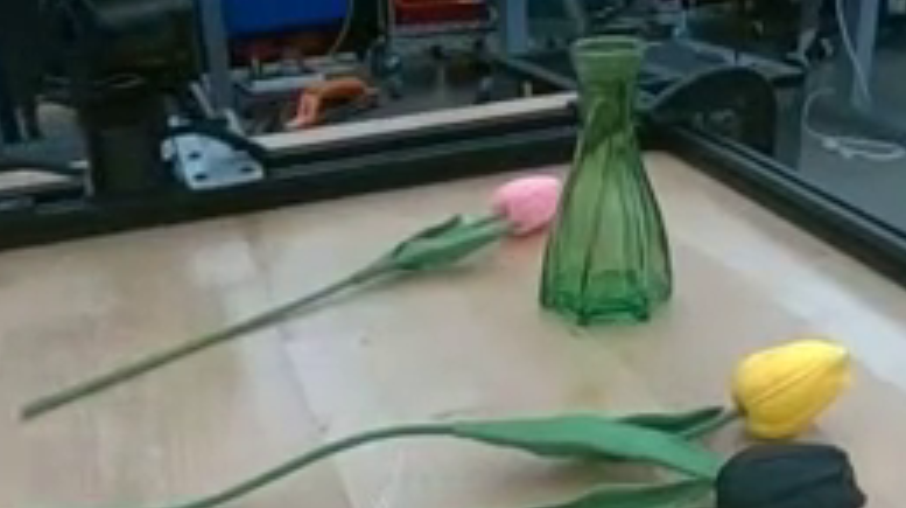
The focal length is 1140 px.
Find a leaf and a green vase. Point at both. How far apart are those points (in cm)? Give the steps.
Leaf: at (585, 436), depth ≈ 41.9 cm
Green vase: at (610, 278), depth ≈ 53.9 cm
Gap in the image plane ≈ 7.8 cm
Depth gap = 53.9 - 41.9 = 12.0 cm
Straight-line distance = sqrt(gap in the image plane^2 + depth gap^2) = sqrt(7.8^2 + 12.0^2) = 14.3 cm
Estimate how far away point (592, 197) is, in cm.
52.8
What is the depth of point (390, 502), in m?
0.43
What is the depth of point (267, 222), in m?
0.72
